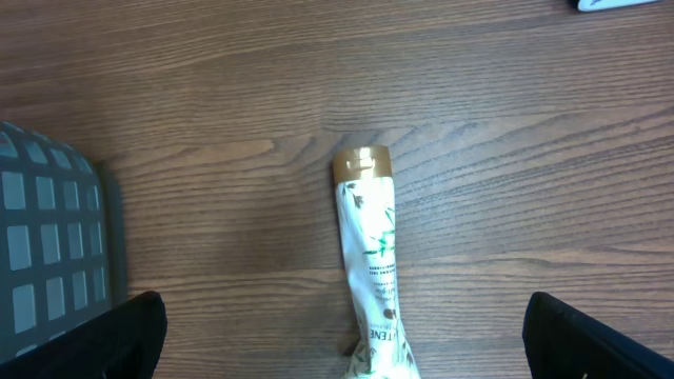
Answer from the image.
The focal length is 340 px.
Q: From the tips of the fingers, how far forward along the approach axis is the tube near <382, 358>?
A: Moving straight along its axis, the tool tip reaches the level of the tube near <382, 358> after 10.1 cm.
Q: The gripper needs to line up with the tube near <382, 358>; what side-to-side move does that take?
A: Centering the tool tip on the tube near <382, 358> calls for a sideways translation of 3.3 cm right.
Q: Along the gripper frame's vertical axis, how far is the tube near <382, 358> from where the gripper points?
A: In the gripper frame, the vertical correction needed to align with the tube near <382, 358> is 14.9 cm down.
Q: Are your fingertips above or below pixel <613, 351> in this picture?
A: The fingertips appear above pixel <613, 351> in the picture.
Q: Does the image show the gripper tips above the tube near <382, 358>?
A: Yes.
